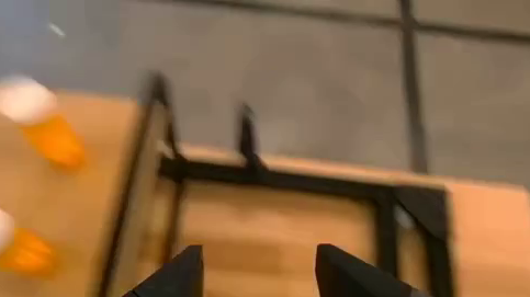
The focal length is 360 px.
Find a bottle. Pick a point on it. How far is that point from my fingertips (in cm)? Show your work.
Where the fingertips would meet: at (267, 257), depth ≈ 10.9 cm
Bottle: at (23, 100), depth ≈ 21.3 cm
Ahead = object depth - fingertip depth = 21.3 - 10.9 = 10.4 cm
Right of the fingertips ≈ -13.7 cm
Down from the fingertips ≈ -7.7 cm
Straight-line distance = √(ahead² + right² + down²) = √(10.4² + (-13.7)² + (-7.7)²) = 18.8 cm
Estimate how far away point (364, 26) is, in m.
1.704
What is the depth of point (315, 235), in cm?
39.5
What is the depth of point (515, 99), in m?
1.573
